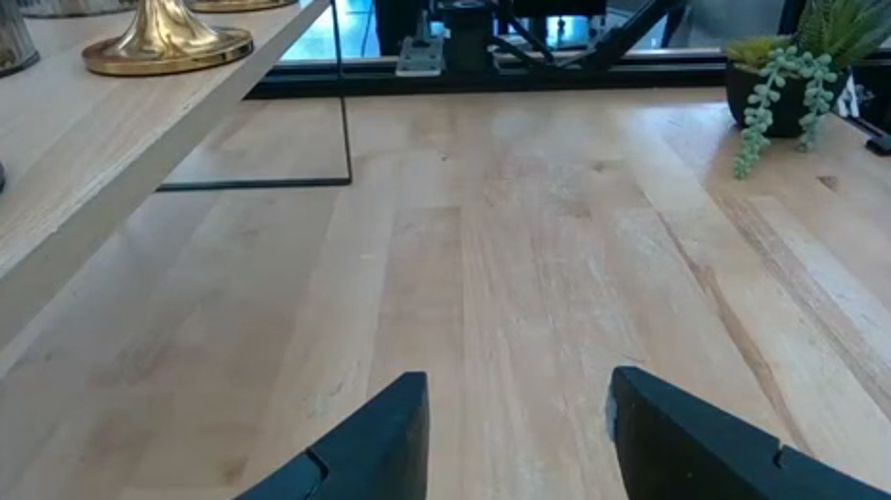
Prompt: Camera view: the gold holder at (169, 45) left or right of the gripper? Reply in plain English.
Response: The gold holder at (169, 45) is positioned to the gripper's left.

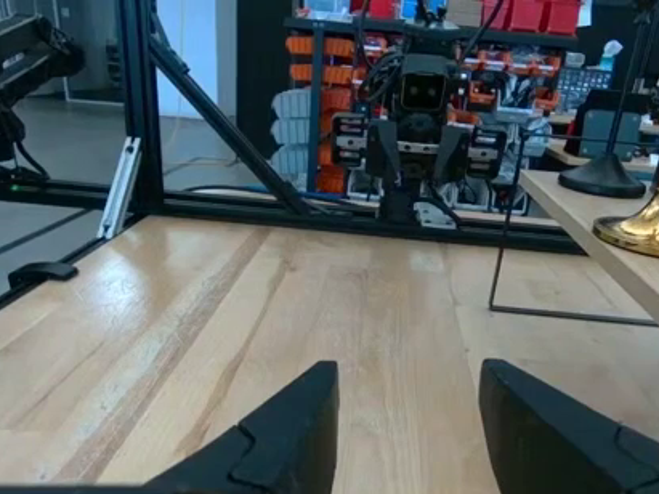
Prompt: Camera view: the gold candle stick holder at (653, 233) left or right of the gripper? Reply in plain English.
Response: The gold candle stick holder at (653, 233) is positioned to the gripper's right.

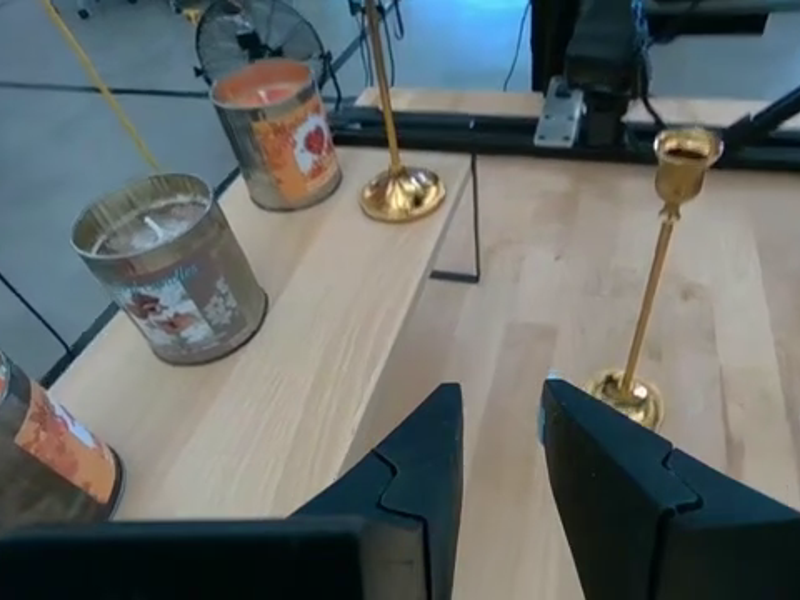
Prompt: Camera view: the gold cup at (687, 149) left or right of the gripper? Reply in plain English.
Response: The gold cup at (687, 149) is positioned to the gripper's right.

